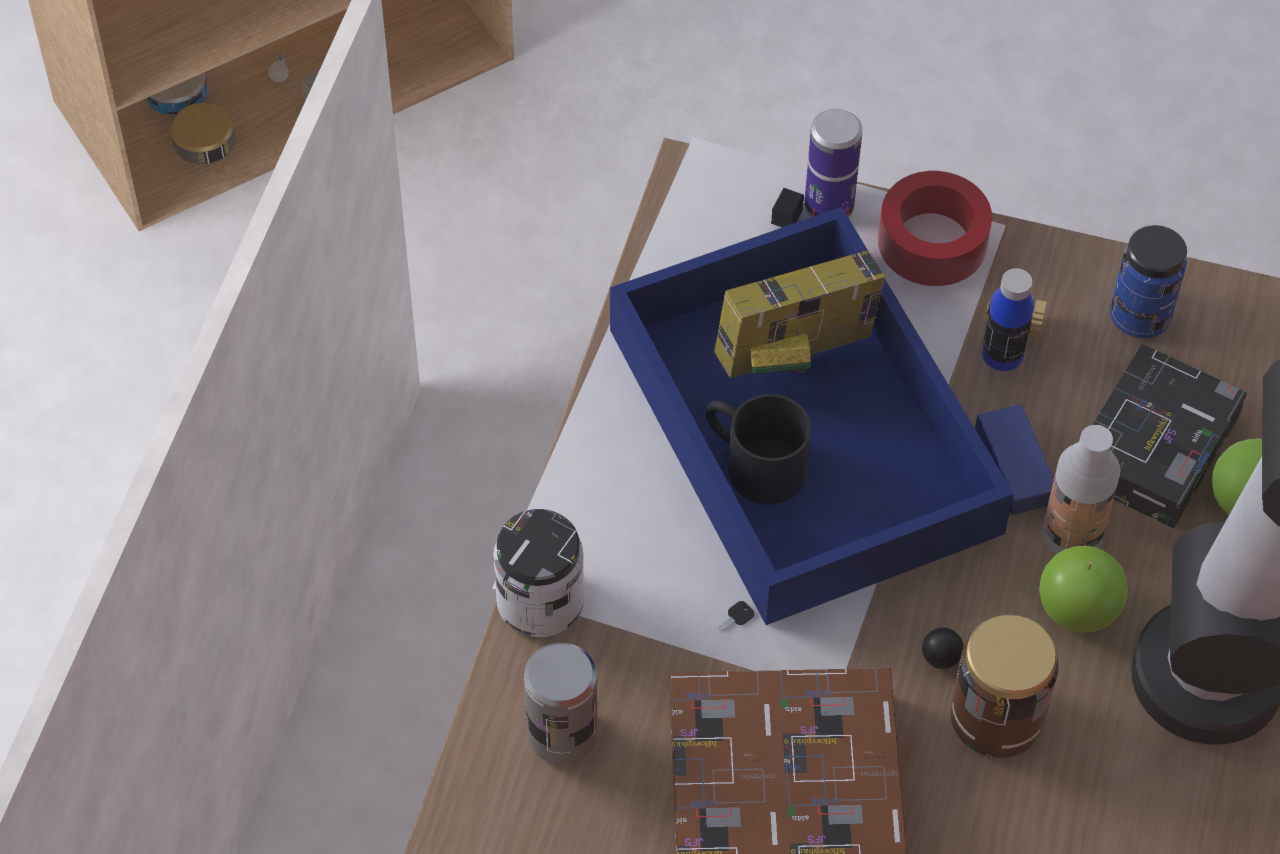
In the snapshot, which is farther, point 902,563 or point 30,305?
point 30,305

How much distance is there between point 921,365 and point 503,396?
3.079ft

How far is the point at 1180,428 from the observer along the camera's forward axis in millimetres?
2849

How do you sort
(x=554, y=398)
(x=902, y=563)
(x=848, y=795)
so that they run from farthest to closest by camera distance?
(x=554, y=398) → (x=902, y=563) → (x=848, y=795)

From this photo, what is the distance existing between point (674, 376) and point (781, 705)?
1.373 feet

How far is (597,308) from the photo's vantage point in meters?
3.75

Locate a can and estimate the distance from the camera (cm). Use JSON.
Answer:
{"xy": [561, 703], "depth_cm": 258.8}

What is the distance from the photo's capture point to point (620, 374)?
9.619ft

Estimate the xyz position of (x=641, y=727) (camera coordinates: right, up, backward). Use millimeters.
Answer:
(1, -283, -2710)

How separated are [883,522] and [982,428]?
14.3cm

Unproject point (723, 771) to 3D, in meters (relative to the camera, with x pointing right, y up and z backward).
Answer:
(0.076, -0.315, -2.625)

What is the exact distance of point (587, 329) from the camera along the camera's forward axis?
3735mm

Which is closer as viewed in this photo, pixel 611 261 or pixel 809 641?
pixel 809 641

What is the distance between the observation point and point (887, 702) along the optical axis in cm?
266.5

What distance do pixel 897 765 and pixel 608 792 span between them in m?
0.27

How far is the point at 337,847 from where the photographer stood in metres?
3.33

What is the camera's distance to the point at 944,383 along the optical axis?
2.84 meters

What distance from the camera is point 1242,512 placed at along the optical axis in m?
2.48
